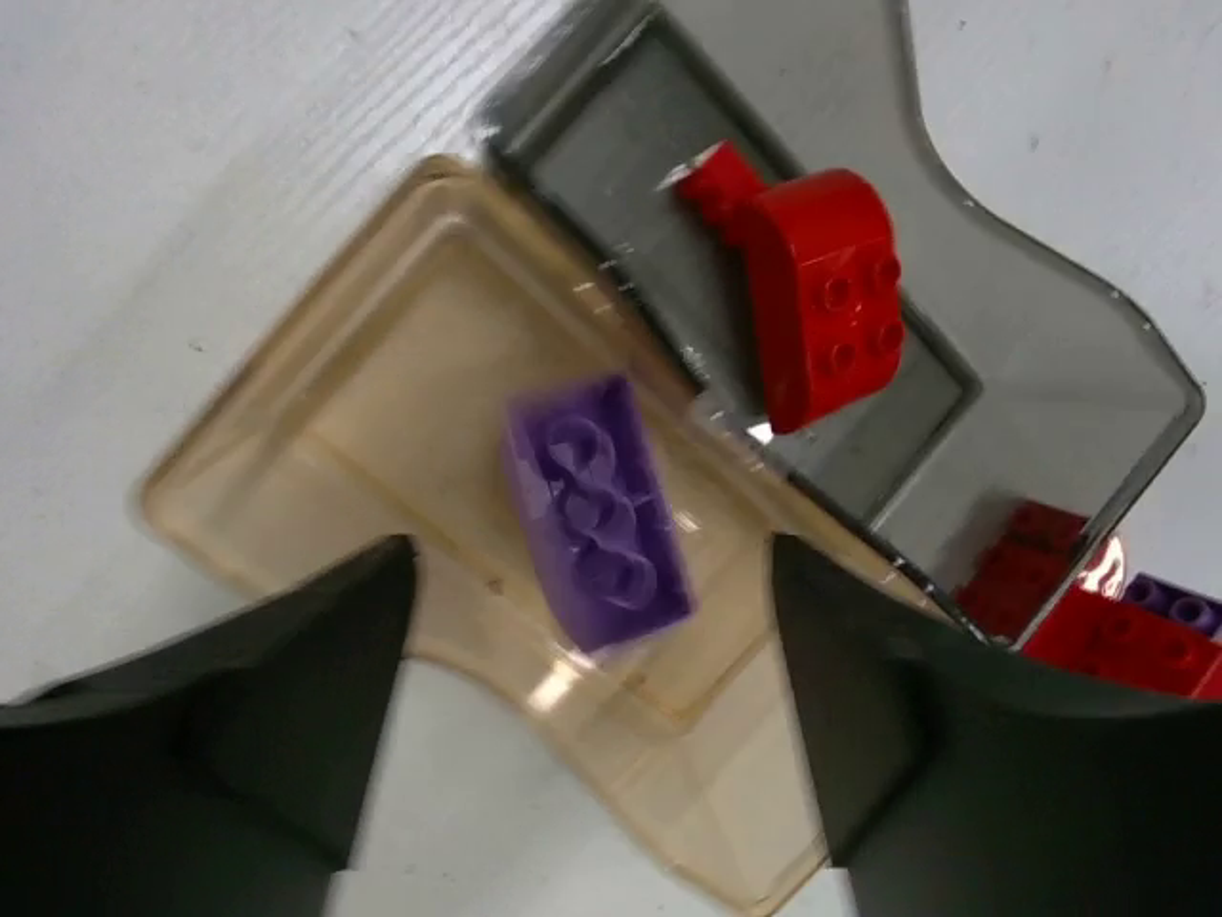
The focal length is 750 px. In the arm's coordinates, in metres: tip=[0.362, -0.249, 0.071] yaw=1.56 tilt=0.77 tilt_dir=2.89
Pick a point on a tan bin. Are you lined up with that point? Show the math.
Tan bin: pixel (327, 430)
Going straight down, the gripper lands at: (573, 532)
Error right in the image ≈ -0.055 m
Error up in the image ≈ 0.020 m
Image right, in the arm's axes = (cos(yaw), sin(yaw)) = (cos(1.56), sin(1.56)) = (0.011, 1.000)
Image up, in the arm's axes = (-sin(yaw), cos(yaw)) = (-1.000, 0.011)
Move = error right × image right + error up × image up = -0.055 × (0.011, 1.000) + 0.020 × (-1.000, 0.011) = (-0.021, -0.055) m
Goal = tip + move = (0.362, -0.249) + (-0.021, -0.055) = (0.341, -0.304) m
Distance to move = √((-0.021)² + (-0.055)²) = 0.059 m
Lined up (within 0.02 m)? 0.059 ≥ 0.02, so no
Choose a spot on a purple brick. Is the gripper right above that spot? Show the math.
Purple brick: pixel (596, 512)
Going straight down, the gripper lands at: (573, 532)
Error right in the image ≈ 0.006 m
Error up in the image ≈ 0.004 m
Image right, in the arm's axes = (cos(yaw), sin(yaw)) = (cos(1.56), sin(1.56)) = (0.011, 1.000)
Image up, in the arm's axes = (-sin(yaw), cos(yaw)) = (-1.000, 0.011)
Move = error right × image right + error up × image up = 0.006 × (0.011, 1.000) + 0.004 × (-1.000, 0.011) = (-0.004, 0.006) m
Goal = tip + move = (0.362, -0.249) + (-0.004, 0.006) = (0.358, -0.243) m
Distance to move = √((-0.004)² + 0.006²) = 0.007 m
Lined up (within 0.02 m)? 0.007 < 0.02, so yes
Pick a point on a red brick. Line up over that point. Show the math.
Red brick: pixel (825, 291)
Going straight down, the gripper lands at: (573, 532)
Error right in the image ≈ 0.061 m
Error up in the image ≈ 0.053 m
Image right, in the arm's axes = (cos(yaw), sin(yaw)) = (cos(1.56), sin(1.56)) = (0.011, 1.000)
Image up, in the arm's axes = (-sin(yaw), cos(yaw)) = (-1.000, 0.011)
Move = error right × image right + error up × image up = 0.061 × (0.011, 1.000) + 0.053 × (-1.000, 0.011) = (-0.052, 0.062) m
Goal = tip + move = (0.362, -0.249) + (-0.052, 0.062) = (0.310, -0.187) m
Distance to move = √((-0.052)² + 0.062²) = 0.081 m
Lined up before moving (within 0.02 m)? 0.081 ≥ 0.02, so no
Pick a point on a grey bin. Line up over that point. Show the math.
Grey bin: pixel (1070, 383)
Going straight down, the gripper lands at: (573, 532)
Error right in the image ≈ 0.169 m
Error up in the image ≈ 0.029 m
Image right, in the arm's axes = (cos(yaw), sin(yaw)) = (cos(1.56), sin(1.56)) = (0.011, 1.000)
Image up, in the arm's axes = (-sin(yaw), cos(yaw)) = (-1.000, 0.011)
Move = error right × image right + error up × image up = 0.169 × (0.011, 1.000) + 0.029 × (-1.000, 0.011) = (-0.027, 0.169) m
Goal = tip + move = (0.362, -0.249) + (-0.027, 0.169) = (0.335, -0.080) m
Distance to move = √((-0.027)² + 0.169²) = 0.171 m
Lined up before moving (within 0.02 m)? 0.171 ≥ 0.02, so no
